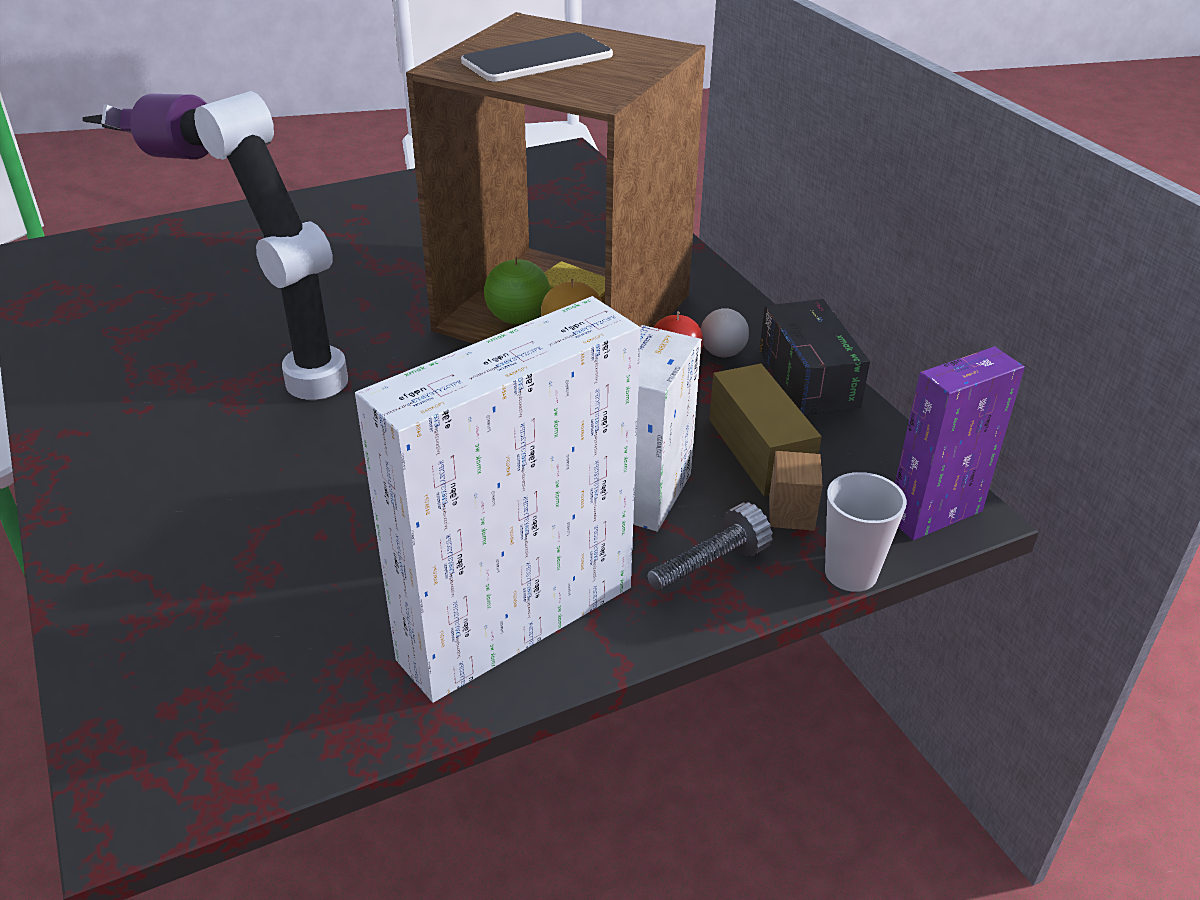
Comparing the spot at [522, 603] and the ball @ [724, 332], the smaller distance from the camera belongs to the spot at [522, 603].
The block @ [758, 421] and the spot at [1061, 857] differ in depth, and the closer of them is the block @ [758, 421].
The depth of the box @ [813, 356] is 121cm.
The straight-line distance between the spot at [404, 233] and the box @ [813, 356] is 64cm.
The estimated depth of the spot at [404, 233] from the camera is 156cm.
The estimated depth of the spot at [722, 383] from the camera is 117cm.
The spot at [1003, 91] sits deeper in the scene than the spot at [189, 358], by 284cm.
